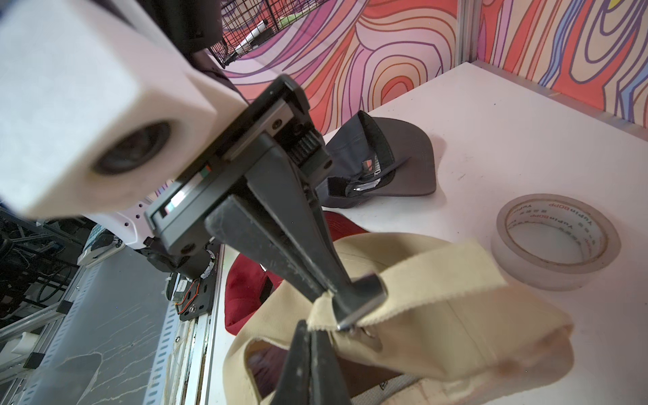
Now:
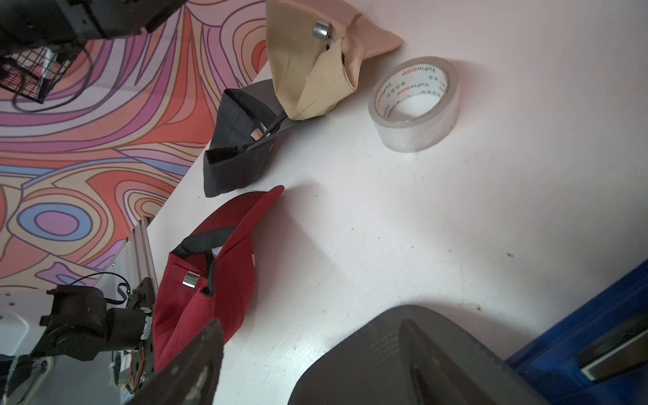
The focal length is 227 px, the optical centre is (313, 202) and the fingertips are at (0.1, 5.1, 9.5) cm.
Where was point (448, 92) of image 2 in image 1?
[598, 258]
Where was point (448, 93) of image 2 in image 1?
[599, 261]
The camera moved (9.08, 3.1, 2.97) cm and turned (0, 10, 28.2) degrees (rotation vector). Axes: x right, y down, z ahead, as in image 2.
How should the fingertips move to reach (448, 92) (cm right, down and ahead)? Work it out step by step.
Same point in image 1: (598, 258)
Lens distortion: small
Corrected for the turn = (598, 258) rotated by (0, -10, -28.2) degrees = (508, 140)
Shift in x = 508 − 448 = 60 px
Pixels from centre = 508 − 313 = 195 px
Depth = (focal length × move right − pixels from centre × move ahead) ÷ shift = (227 × 9.08 − 195 × 2.97) ÷ 60 = (2061.16 − 579.15) ÷ 60 = 1482.01 ÷ 60 = 24.7 cm
Right of the camera ≈ 14.7 cm
Down from the camera ≈ -11.2 cm
From the fingertips = (right, down, depth) − fingertips = (14.7, -11.2, 24.7) − (0.1, 5.1, 9.5) = (14.6, -16.3, 15.2) cm
Between the fingers? no
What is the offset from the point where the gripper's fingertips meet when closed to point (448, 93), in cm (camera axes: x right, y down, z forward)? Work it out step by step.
Same point in image 1: (599, 261)
Lens distortion: small
Corrected for the turn = (599, 261) rotated by (0, -10, -28.2) degrees = (510, 142)
Shift in x = 510 − 448 = 62 px
Pixels from centre = 510 − 313 = 197 px
Depth = (focal length × move right − pixels from centre × move ahead) ÷ shift = (227 × 9.08 − 197 × 2.97) ÷ 62 = (2061.16 − 585.09) ÷ 62 = 1476.07 ÷ 62 = 23.8 cm
Right of the camera ≈ 14.2 cm
Down from the camera ≈ -10.6 cm
From the fingertips = (right, down, depth) − fingertips = (14.2, -10.6, 23.8) − (0.1, 5.1, 9.5) = (14.1, -15.7, 14.3) cm
Between the fingers? no
